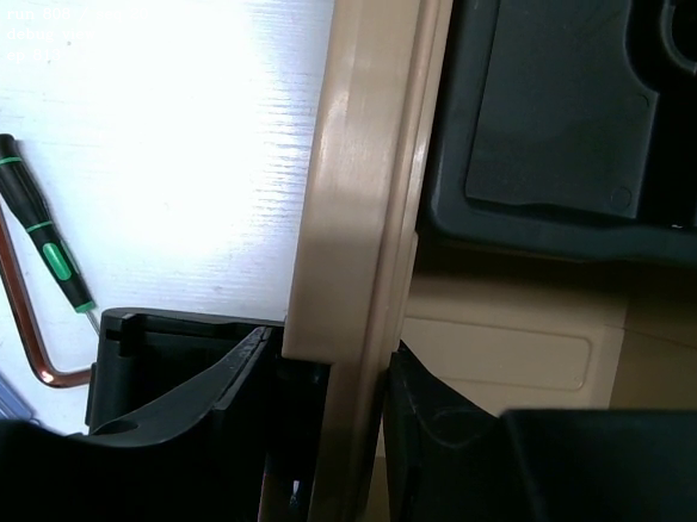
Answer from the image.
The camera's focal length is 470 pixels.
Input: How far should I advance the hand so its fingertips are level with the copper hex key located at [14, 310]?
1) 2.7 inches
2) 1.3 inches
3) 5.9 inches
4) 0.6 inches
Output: 1
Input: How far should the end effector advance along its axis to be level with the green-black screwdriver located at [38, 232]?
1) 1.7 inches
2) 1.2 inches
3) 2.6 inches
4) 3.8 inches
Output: 4
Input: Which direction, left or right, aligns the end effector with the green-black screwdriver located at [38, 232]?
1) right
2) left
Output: 2
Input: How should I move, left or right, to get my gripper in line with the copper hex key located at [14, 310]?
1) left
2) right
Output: 1
